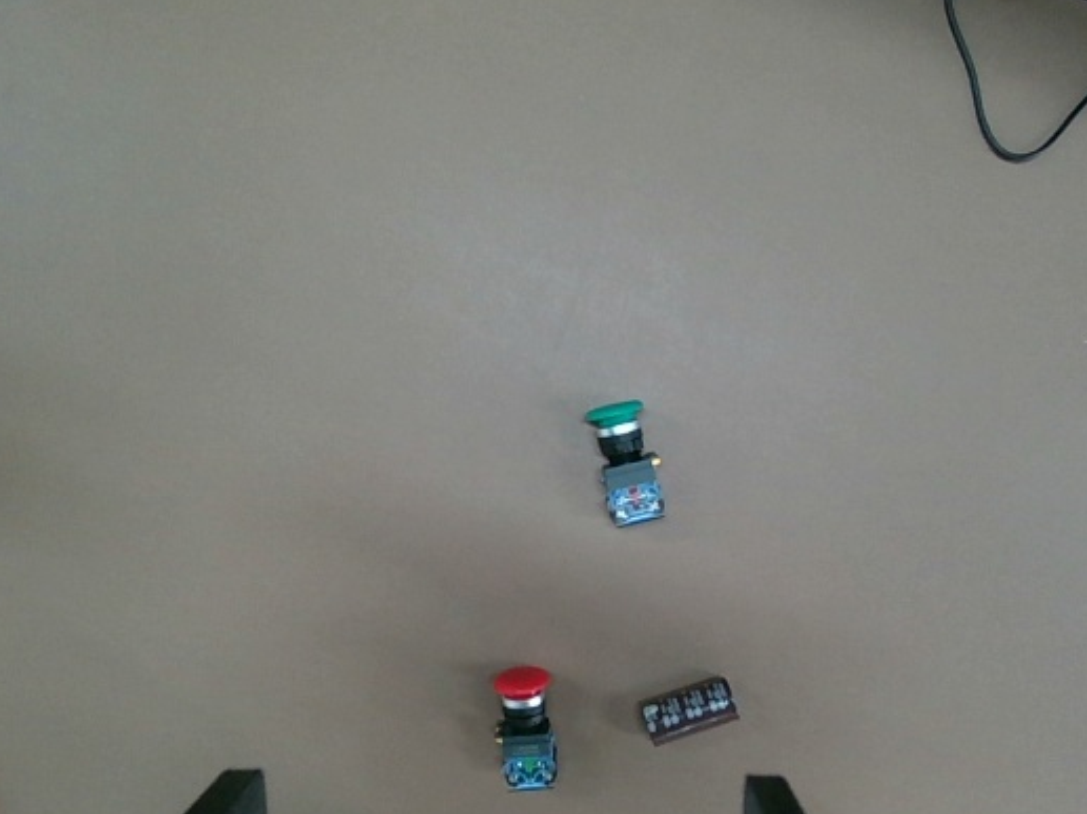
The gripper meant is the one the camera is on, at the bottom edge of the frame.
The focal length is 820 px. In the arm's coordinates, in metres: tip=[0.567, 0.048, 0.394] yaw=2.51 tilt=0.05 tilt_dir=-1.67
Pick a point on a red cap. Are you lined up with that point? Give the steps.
Red cap: at (526, 680)
Where the gripper would land: (559, 543)
Gap right in the image ≈ -0.023 m
Gap up in the image ≈ -0.091 m
Image right, in the arm's axes = (cos(yaw), sin(yaw)) = (cos(2.51), sin(2.51)) = (-0.807, 0.590)
Image up, in the arm's axes = (-sin(yaw), cos(yaw)) = (-0.590, -0.807)
Move = gap right * image right + gap up * image up = -0.023 * (-0.807, 0.590) + (-0.091) * (-0.590, -0.807) = (0.072, 0.060) m
Goal = tip + move = (0.567, 0.048) + (0.072, 0.060) = (0.639, 0.108) m
Length of the move = sqrt(0.072^2 + 0.060^2) = 0.094 m
Lined up (within 0.02 m)? 0.094 >= 0.02, so no
